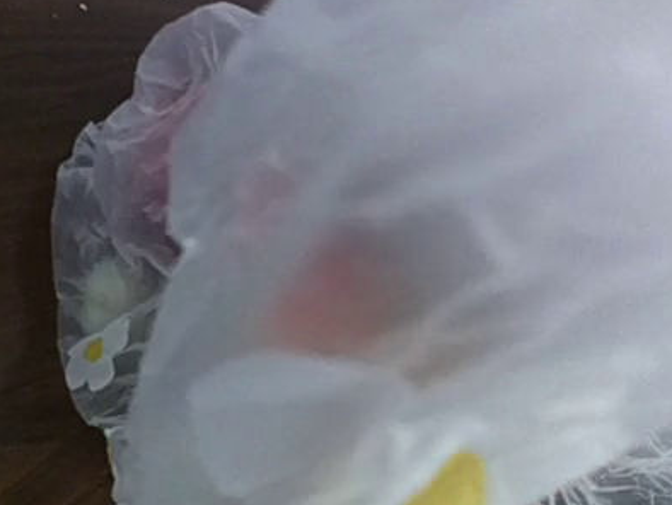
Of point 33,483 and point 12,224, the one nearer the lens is point 33,483.
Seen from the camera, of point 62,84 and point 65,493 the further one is point 62,84.
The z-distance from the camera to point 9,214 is 25.6 centimeters.
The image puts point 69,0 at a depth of 35.7 centimeters.
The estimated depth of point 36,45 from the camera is 31.6 centimeters.
